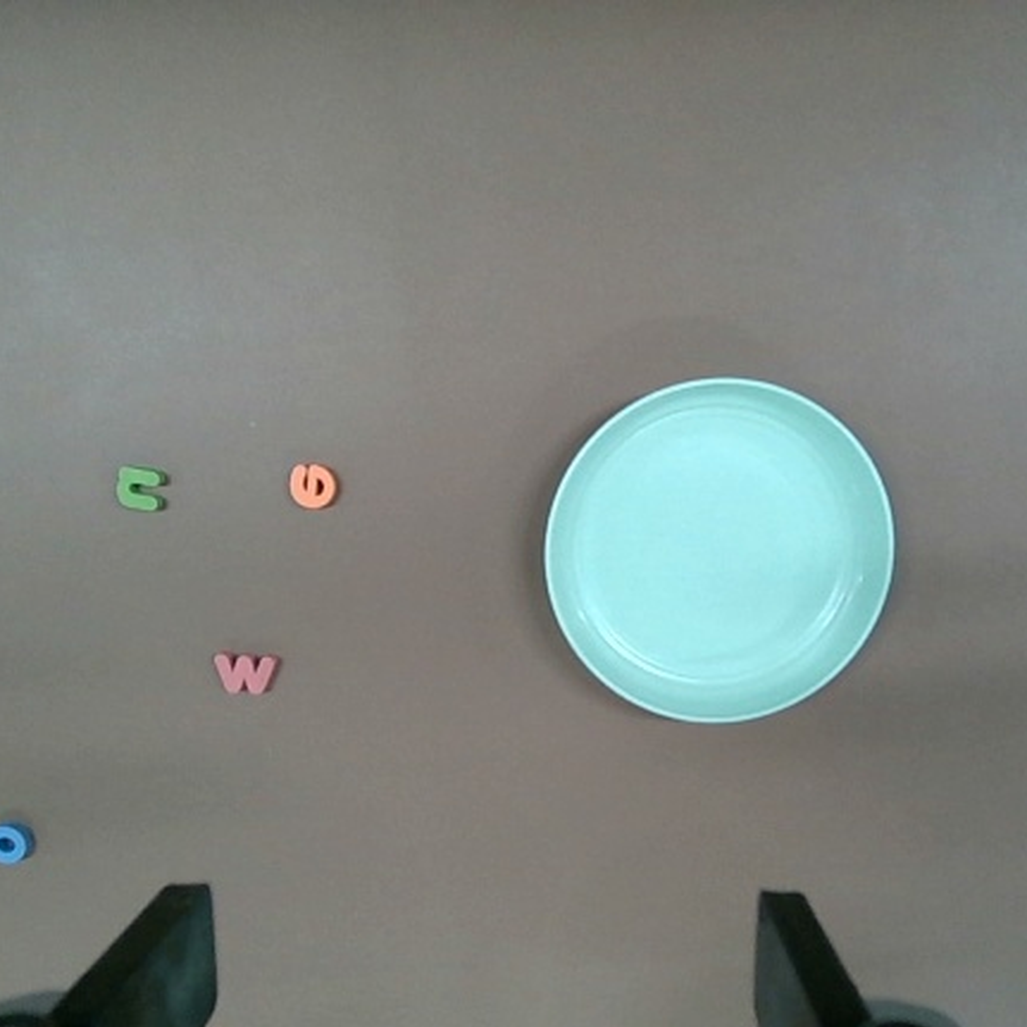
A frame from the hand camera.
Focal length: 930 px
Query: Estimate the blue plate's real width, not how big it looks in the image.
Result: ~7.7 inches
